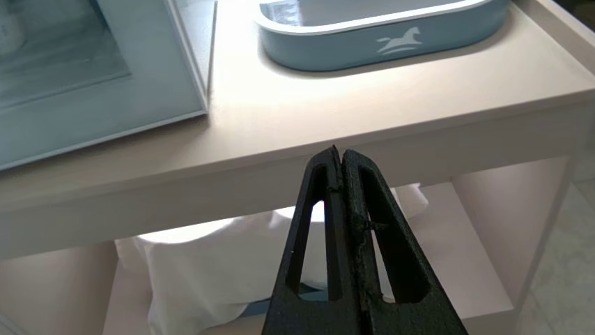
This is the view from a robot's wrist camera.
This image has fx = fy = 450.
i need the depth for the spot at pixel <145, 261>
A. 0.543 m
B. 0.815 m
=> B
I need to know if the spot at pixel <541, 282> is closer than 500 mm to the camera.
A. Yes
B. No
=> B
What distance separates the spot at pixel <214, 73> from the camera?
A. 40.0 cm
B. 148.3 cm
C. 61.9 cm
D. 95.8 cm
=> C
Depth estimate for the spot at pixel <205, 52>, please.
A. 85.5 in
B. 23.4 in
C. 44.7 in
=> B
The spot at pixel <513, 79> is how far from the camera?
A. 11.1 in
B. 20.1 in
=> B
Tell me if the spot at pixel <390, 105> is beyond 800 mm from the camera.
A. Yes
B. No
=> B
